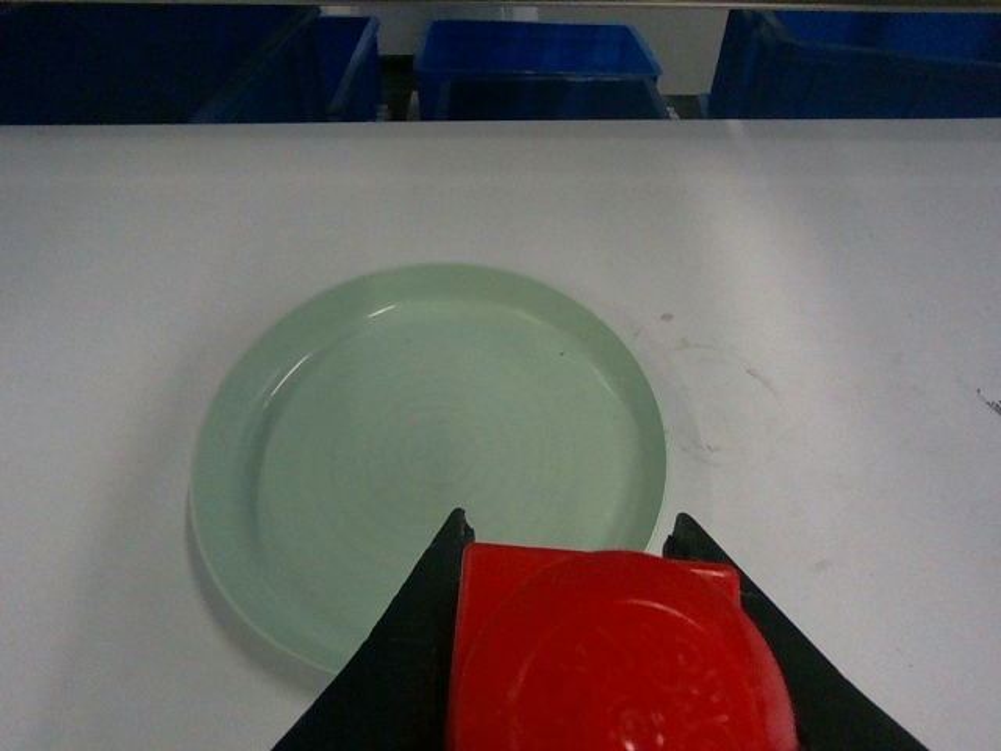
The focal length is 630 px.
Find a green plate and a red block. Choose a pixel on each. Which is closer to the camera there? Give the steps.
Green plate: pixel (423, 440), depth ≈ 26.3 cm
Red block: pixel (610, 657), depth ≈ 5.7 cm
Compare the depths: 5.7 < 26.3
Closer: red block
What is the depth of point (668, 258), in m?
0.339
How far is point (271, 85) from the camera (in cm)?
66.0
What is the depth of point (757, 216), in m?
0.363
